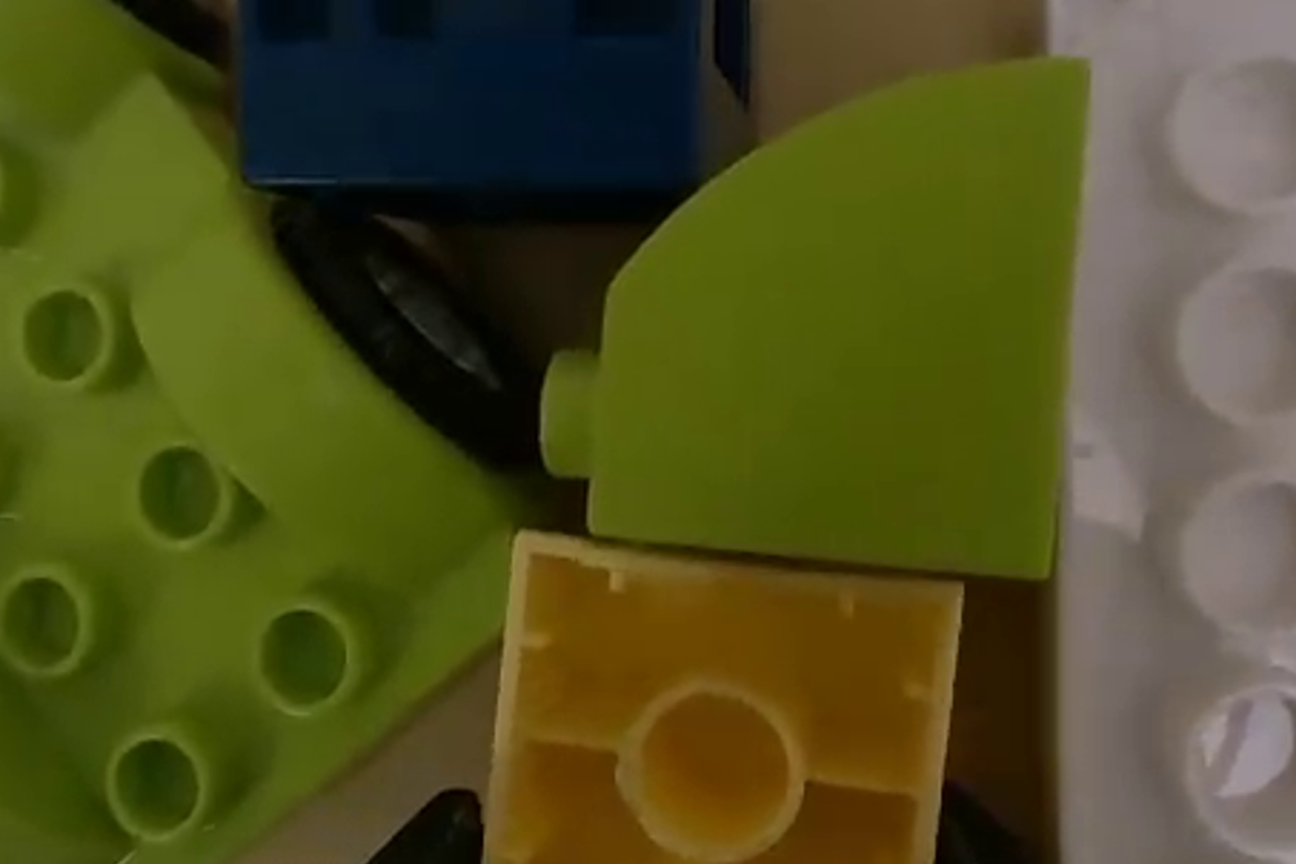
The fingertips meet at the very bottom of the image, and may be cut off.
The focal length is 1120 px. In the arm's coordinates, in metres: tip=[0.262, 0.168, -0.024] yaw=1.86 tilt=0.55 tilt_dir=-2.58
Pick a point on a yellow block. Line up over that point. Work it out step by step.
Yellow block: at (728, 602)
Going straight down, the gripper lands at: (696, 851)
Error right in the picture ≈ 0.006 m
Error up in the picture ≈ 0.022 m
Picture right, in the arm's axes = (cos(yaw), sin(yaw)) = (cos(1.86), sin(1.86)) = (-0.285, 0.958)
Picture up, in the arm's axes = (-sin(yaw), cos(yaw)) = (-0.958, -0.285)
Move = error right * picture right + error up * picture up = 0.006 * (-0.285, 0.958) + 0.022 * (-0.958, -0.285) = (-0.023, -0.001) m
Goal = tip + move = (0.262, 0.168) + (-0.023, -0.001) = (0.239, 0.167) m
Distance to move = sqrt((-0.023)^2 + (-0.001)^2) = 0.023 m
Lined up before the move (within 0.02 m)? 0.023 >= 0.02, so no
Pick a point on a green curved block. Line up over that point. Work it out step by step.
Green curved block: at (853, 364)
Going straight down, the gripper lands at: (696, 851)
Error right in the picture ≈ 0.014 m
Error up in the picture ≈ 0.037 m
Picture right, in the arm's axes = (cos(yaw), sin(yaw)) = (cos(1.86), sin(1.86)) = (-0.285, 0.958)
Picture up, in the arm's axes = (-sin(yaw), cos(yaw)) = (-0.958, -0.285)
Move = error right * picture right + error up * picture up = 0.014 * (-0.285, 0.958) + 0.037 * (-0.958, -0.285) = (-0.039, 0.003) m
Goal = tip + move = (0.262, 0.168) + (-0.039, 0.003) = (0.223, 0.171) m
Distance to move = sqrt((-0.039)^2 + 0.003^2) = 0.039 m
Lined up before the move (within 0.02 m)? 0.039 >= 0.02, so no
